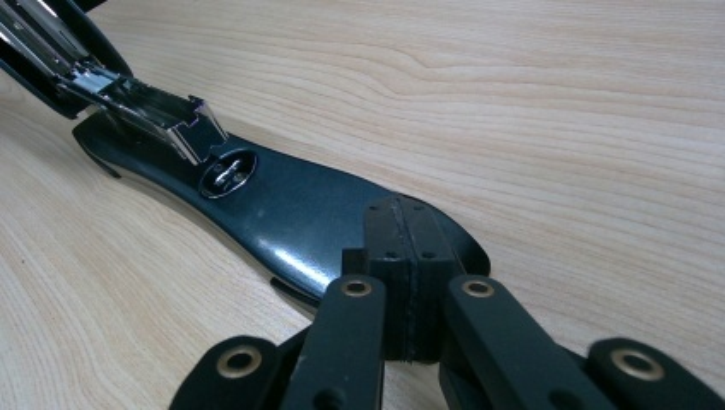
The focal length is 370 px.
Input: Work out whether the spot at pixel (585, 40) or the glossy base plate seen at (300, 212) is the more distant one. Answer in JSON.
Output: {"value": "spot at pixel (585, 40)"}
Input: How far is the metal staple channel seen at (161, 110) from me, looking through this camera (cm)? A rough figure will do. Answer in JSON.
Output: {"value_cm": 15}
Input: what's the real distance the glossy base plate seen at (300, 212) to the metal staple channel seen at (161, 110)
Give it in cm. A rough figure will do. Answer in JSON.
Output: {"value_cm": 7}
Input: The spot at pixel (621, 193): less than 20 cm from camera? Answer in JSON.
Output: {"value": true}
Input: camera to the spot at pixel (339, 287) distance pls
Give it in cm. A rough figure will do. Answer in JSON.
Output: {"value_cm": 7}
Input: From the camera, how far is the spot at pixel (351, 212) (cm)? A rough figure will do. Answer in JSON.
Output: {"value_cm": 13}
